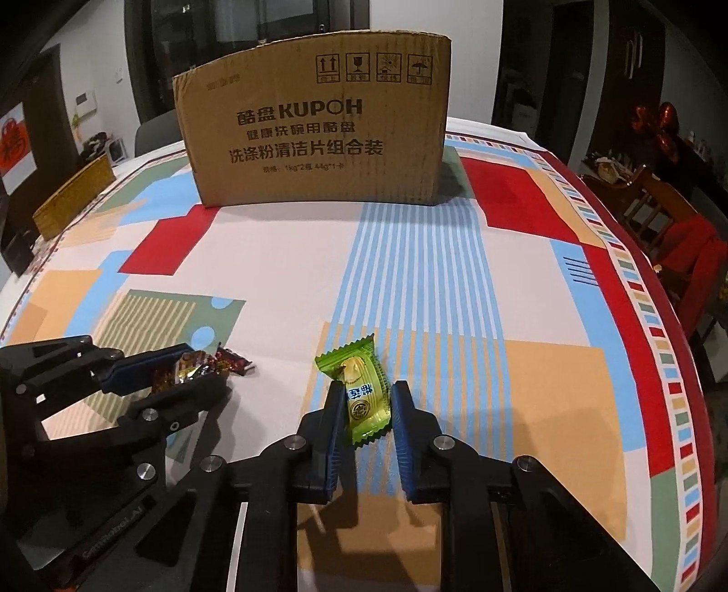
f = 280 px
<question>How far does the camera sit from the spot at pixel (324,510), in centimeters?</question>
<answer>~9.6 cm</answer>
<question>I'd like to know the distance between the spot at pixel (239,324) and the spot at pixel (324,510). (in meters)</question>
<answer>~0.114 m</answer>
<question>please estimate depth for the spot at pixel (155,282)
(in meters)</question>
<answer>~0.184 m</answer>
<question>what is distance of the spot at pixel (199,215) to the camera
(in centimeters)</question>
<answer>~24.0 cm</answer>
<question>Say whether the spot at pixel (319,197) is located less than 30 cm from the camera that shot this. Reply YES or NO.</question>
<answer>YES</answer>
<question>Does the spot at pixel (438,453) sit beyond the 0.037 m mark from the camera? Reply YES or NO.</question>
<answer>YES</answer>
